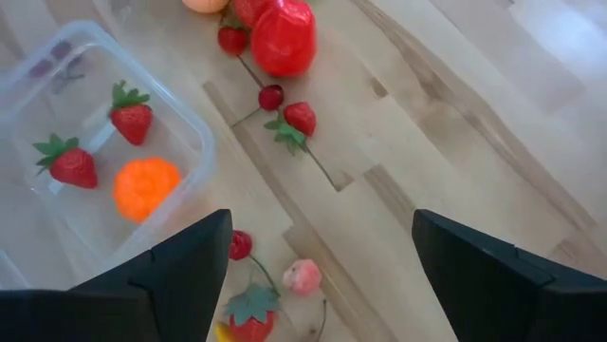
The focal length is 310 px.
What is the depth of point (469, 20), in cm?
27.8
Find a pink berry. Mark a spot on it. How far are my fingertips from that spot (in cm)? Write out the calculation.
Where the fingertips would meet: at (332, 223), depth: about 10.9 cm
Pink berry: at (272, 93), depth: about 26.1 cm
Forward = object depth - fingertip depth = 26.1 - 10.9 = 15.2 cm
Right of the fingertips: about -3.5 cm
Down from the fingertips: about -8.3 cm
Total distance = sqrt(forward^2 + right^2 + down^2) = sqrt(15.2^2 + (-3.5)^2 + (-8.3)^2) = 17.7 cm
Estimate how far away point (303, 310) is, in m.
0.237
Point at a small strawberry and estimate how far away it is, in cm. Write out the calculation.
Pixel: (232, 37)
Opposite edges: (229, 54), (235, 28)
Apparent size = sqrt((235 - 229)^2 + (54 - 28)^2) = 27 px
Actual size: about 2.3 cm
Depth = focal length * actual size / apparent size = 310 * 2.3 / 27 = 26.4 cm
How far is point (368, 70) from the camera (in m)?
0.276
